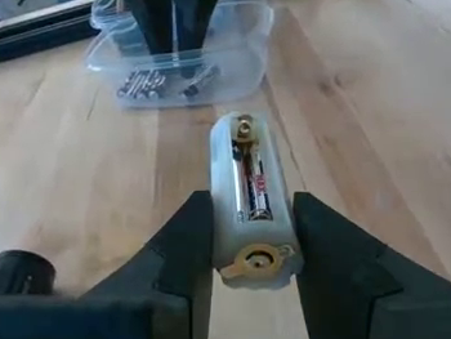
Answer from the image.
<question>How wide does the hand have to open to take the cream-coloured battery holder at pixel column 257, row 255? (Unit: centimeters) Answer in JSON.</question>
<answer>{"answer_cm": 1.7}</answer>
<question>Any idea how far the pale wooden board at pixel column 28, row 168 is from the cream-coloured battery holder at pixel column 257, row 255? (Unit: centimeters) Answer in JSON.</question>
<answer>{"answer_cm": 26.7}</answer>
